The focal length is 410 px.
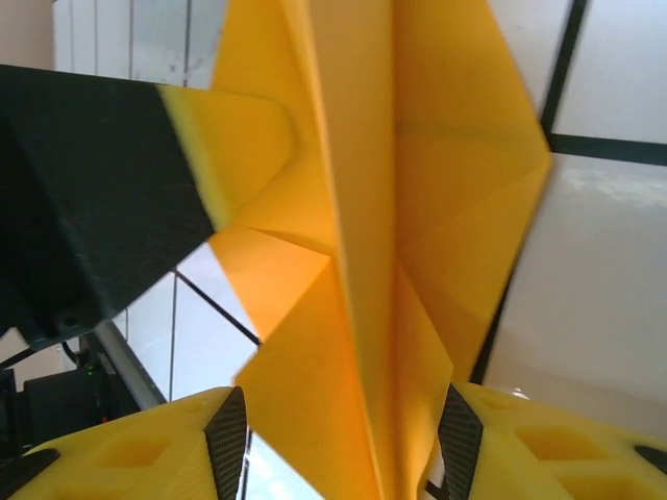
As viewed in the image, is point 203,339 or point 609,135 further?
point 203,339

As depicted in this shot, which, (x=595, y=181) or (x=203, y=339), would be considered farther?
(x=203, y=339)

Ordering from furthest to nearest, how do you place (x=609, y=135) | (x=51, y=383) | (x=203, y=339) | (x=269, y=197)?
(x=51, y=383) > (x=203, y=339) > (x=269, y=197) > (x=609, y=135)

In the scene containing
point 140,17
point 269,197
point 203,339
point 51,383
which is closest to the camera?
point 269,197

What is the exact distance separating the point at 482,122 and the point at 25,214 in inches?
4.30

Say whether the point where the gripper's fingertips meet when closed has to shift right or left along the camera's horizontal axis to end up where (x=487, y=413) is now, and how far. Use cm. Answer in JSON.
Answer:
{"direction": "right", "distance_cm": 2.6}

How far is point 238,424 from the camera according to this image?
0.088 m

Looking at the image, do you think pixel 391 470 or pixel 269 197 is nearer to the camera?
pixel 391 470

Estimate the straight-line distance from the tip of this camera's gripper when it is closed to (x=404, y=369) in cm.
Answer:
3.0

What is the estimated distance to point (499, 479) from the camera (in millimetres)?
60

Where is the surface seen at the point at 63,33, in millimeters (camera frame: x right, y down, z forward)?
(-302, -247, 456)

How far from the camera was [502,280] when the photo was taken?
3.96 inches

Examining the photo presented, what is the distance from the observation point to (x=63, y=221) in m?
0.090

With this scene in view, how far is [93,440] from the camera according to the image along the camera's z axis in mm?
67

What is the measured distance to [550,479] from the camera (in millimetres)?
55

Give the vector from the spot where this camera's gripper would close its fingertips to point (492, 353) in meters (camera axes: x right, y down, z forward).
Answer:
(0.039, -0.009, 0.011)

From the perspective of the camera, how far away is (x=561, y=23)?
0.087 m

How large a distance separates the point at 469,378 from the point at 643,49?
0.269 feet

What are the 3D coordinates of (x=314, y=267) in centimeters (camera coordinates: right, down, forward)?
(-0.7, 0.5, 15.3)

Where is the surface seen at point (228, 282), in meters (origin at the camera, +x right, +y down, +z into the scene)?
(-0.052, 0.014, 0.206)

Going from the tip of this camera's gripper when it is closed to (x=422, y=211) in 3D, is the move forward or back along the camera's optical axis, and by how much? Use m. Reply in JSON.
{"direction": "forward", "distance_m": 0.024}

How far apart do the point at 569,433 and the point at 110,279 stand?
0.323ft

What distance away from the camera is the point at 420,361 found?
0.113 meters

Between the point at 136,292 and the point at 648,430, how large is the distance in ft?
0.376

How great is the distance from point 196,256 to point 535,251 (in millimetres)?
186

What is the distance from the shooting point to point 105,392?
1.244 feet

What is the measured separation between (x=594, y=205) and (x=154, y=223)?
0.319 ft
